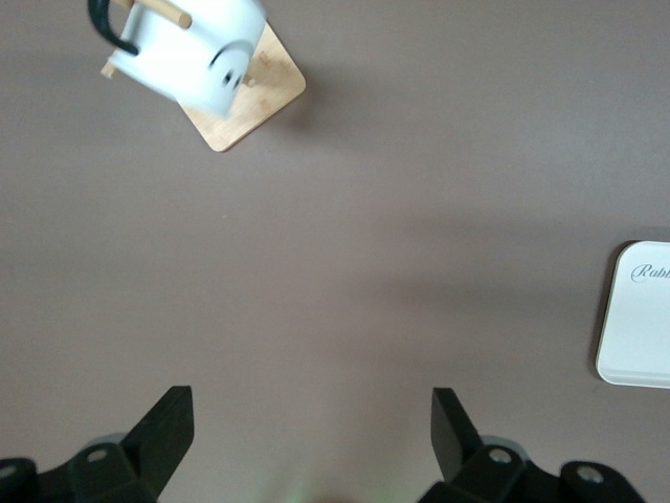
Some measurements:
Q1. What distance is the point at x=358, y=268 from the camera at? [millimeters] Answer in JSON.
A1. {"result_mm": 597}

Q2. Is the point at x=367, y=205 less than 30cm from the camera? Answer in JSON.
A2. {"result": false}

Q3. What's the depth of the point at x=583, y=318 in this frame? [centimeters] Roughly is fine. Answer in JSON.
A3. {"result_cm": 60}

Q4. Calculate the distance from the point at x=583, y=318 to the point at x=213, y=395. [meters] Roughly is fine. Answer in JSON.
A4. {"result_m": 0.58}

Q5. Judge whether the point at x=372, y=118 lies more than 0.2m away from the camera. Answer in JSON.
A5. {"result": true}

